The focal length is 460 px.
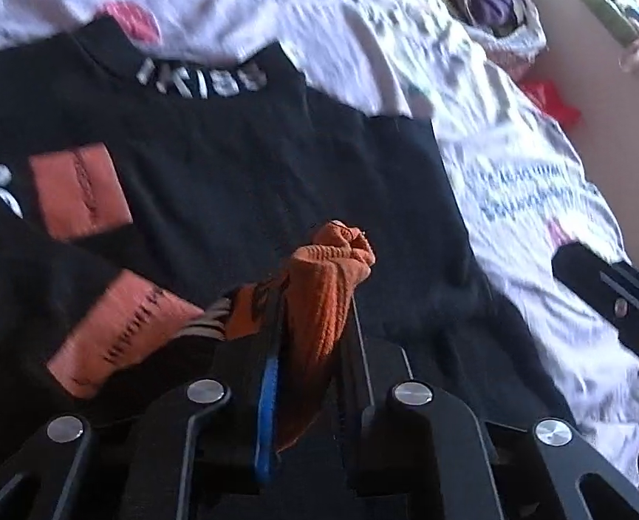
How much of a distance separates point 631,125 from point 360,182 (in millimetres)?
1564

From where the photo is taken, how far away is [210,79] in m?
0.271

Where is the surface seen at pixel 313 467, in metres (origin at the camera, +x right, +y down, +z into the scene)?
(-0.002, 0.088, 0.178)

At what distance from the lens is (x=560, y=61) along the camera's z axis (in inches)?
58.52

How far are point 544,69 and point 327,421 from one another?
181.2 centimetres

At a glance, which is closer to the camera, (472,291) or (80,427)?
(80,427)

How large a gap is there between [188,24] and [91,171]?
18.6 cm

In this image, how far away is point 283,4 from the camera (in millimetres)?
399

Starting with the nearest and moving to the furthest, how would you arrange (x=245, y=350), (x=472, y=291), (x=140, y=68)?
(x=245, y=350) → (x=140, y=68) → (x=472, y=291)

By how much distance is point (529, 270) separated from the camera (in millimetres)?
345

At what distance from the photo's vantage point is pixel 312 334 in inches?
3.90

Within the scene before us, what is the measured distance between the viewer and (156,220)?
0.655ft

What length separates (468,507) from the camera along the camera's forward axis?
0.176 feet

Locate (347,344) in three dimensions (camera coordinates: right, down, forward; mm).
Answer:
(6, 18, 97)

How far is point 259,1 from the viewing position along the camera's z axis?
38.1 cm

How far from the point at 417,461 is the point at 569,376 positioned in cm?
28.8

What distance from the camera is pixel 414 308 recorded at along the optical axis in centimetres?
26.0

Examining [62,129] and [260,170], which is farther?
[260,170]

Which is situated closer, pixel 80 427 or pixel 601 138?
pixel 80 427

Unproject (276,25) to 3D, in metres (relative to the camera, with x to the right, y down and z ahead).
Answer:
(-0.039, -0.211, 0.372)

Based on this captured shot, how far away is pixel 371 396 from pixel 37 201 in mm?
172

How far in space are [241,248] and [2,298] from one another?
0.118 metres

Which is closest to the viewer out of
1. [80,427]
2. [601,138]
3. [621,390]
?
[80,427]
